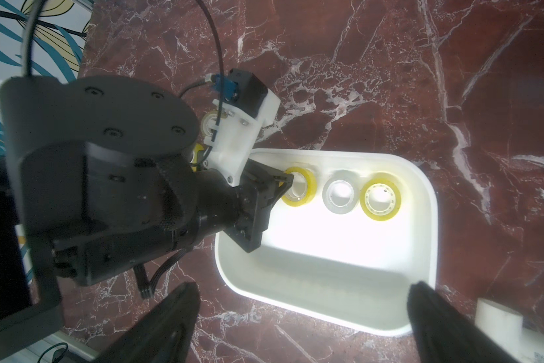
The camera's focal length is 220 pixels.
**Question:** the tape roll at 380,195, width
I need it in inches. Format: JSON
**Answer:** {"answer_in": 2}

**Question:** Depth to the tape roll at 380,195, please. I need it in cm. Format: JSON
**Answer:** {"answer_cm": 28}

